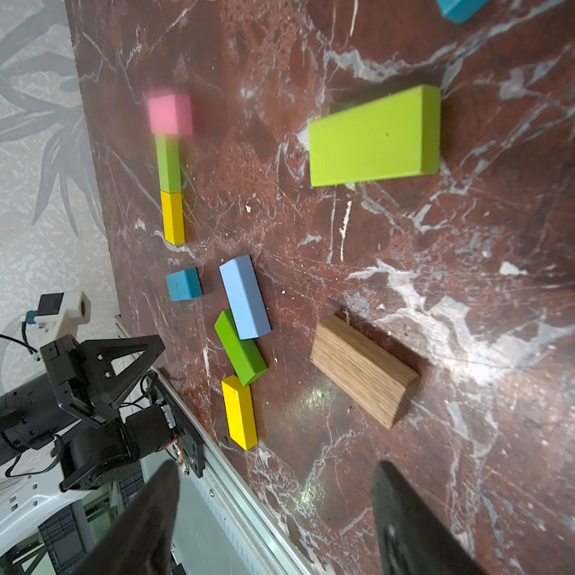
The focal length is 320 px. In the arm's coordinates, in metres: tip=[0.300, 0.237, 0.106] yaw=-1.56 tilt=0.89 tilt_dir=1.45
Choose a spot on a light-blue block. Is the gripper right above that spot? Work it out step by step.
Light-blue block: at (238, 274)
Spot straight below the gripper: (439, 353)
Offset right in the image: about -0.149 m
Offset up in the image: about 0.002 m
Image right, in the arm's axes = (cos(yaw), sin(yaw)) = (cos(-1.56), sin(-1.56)) = (0.011, -1.000)
Image up, in the arm's axes = (-sin(yaw), cos(yaw)) = (1.000, 0.011)
Move = offset right * image right + offset up * image up = -0.149 * (0.011, -1.000) + 0.002 * (1.000, 0.011) = (0.000, 0.149) m
New position = tip + move = (0.300, 0.237) + (0.000, 0.149) = (0.300, 0.386) m
Length of the move = sqrt(0.000^2 + 0.149^2) = 0.149 m
Lined up (within 0.02 m)? 0.149 >= 0.02, so no
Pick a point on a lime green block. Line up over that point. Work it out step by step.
Lime green block: at (378, 140)
Spot straight below the gripper: (439, 353)
Offset right in the image: about -0.034 m
Offset up in the image: about 0.087 m
Image right, in the arm's axes = (cos(yaw), sin(yaw)) = (cos(-1.56), sin(-1.56)) = (0.011, -1.000)
Image up, in the arm's axes = (-sin(yaw), cos(yaw)) = (1.000, 0.011)
Move = offset right * image right + offset up * image up = -0.034 * (0.011, -1.000) + 0.087 * (1.000, 0.011) = (0.087, 0.035) m
New position = tip + move = (0.300, 0.237) + (0.087, 0.035) = (0.387, 0.272) m
Length of the move = sqrt(0.087^2 + 0.035^2) = 0.094 m
Lined up before the move (within 0.02 m)? 0.094 >= 0.02, so no
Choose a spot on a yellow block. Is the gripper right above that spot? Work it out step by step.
Yellow block: at (238, 400)
Spot straight below the gripper: (439, 353)
Offset right in the image: about -0.159 m
Offset up in the image: about -0.118 m
Image right, in the arm's axes = (cos(yaw), sin(yaw)) = (cos(-1.56), sin(-1.56)) = (0.011, -1.000)
Image up, in the arm's axes = (-sin(yaw), cos(yaw)) = (1.000, 0.011)
Move = offset right * image right + offset up * image up = -0.159 * (0.011, -1.000) + (-0.118) * (1.000, 0.011) = (-0.120, 0.158) m
New position = tip + move = (0.300, 0.237) + (-0.120, 0.158) = (0.180, 0.395) m
Length of the move = sqrt((-0.120)^2 + 0.158^2) = 0.198 m
Lined up (within 0.02 m)? 0.198 >= 0.02, so no
